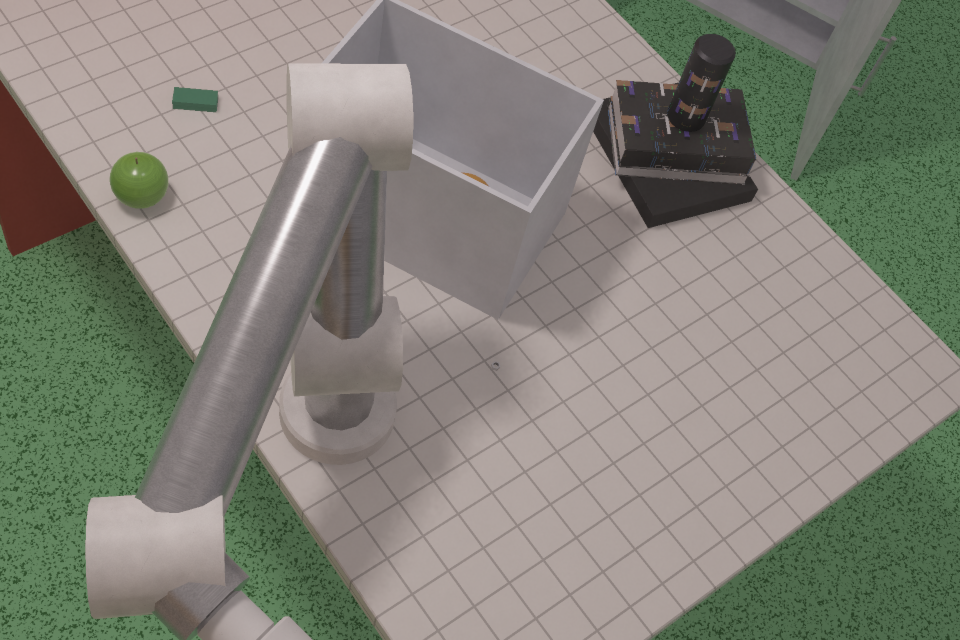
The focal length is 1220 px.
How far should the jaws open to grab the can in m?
0.05 metres
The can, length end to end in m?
0.13 metres
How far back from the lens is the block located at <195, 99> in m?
1.61 metres
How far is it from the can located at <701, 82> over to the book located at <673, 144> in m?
0.10 metres
